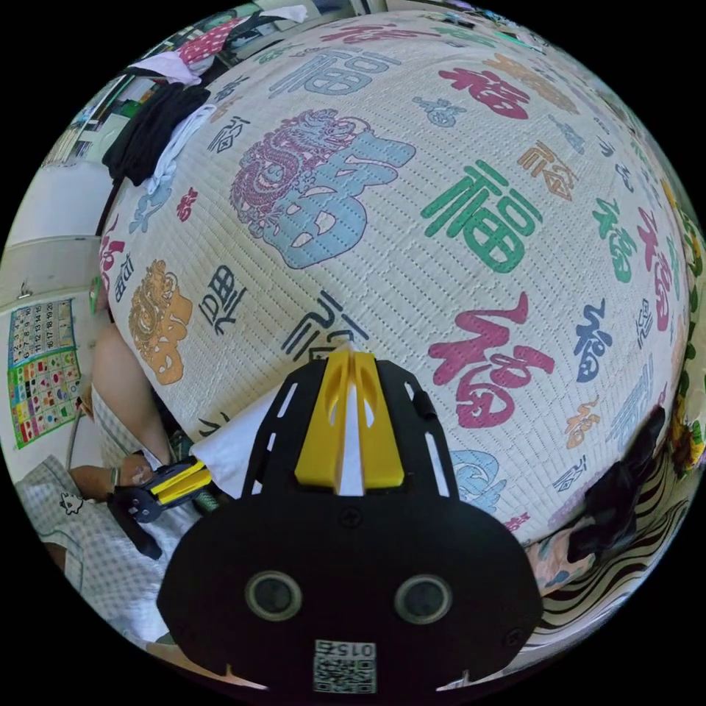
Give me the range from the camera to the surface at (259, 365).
Approximately 20.4 cm
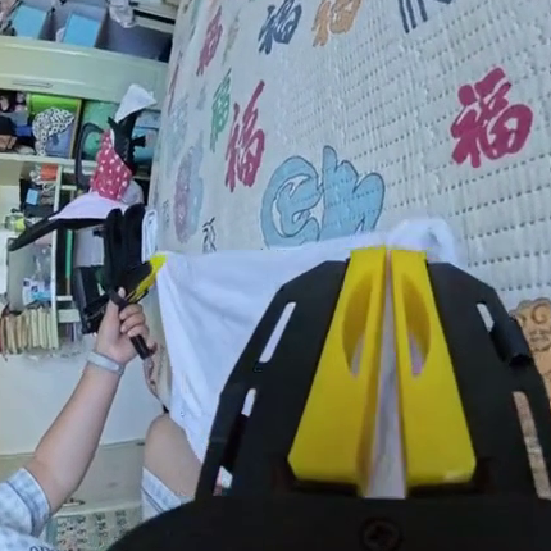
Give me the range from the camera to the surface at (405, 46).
Approximately 18.7 cm
